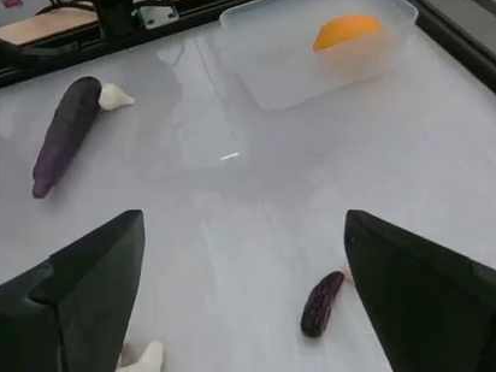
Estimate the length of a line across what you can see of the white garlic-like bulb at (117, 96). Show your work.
Physical size ≈ 3.6 cm
Opposite edges: (99, 96), (129, 96)
Size in pixels = 129 - 99 = 30 px
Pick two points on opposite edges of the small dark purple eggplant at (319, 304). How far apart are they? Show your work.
Physical size ≈ 5.1 cm
Opposite edges: (308, 336), (331, 273)
Size in pixels = √((331 - 308)² + (336 - 273)²) = 67 px
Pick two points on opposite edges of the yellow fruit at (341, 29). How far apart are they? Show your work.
Physical size ≈ 6.7 cm
Opposite edges: (316, 39), (375, 18)
Size in pixels = √((375 - 316)² + (39 - 18)²) = 63 px
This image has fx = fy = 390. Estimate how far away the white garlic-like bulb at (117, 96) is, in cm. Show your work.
Depth = focal length × physical size / size in pixels = 390 × 3.6 / 30 = 46.8 cm
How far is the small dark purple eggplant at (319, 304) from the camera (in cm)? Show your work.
Depth = focal length × physical size / size in pixels = 390 × 5.1 / 67 = 29.7 cm
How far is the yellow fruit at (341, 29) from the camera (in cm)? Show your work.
Depth = focal length × physical size / size in pixels = 390 × 6.7 / 63 = 41.5 cm
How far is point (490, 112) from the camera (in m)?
0.385
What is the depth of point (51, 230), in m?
0.388
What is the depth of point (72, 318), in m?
0.063
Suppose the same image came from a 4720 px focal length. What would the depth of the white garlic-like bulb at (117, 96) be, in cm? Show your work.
Depth = focal length × physical size / size in pixels = 4720 × 3.6 / 30 = 566.4 cm
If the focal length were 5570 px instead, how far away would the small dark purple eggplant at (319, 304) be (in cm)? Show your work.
Depth = focal length × physical size / size in pixels = 5570 × 5.1 / 67 = 424.0 cm
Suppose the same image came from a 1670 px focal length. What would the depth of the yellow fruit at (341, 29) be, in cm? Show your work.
Depth = focal length × physical size / size in pixels = 1670 × 6.7 / 63 = 177.6 cm
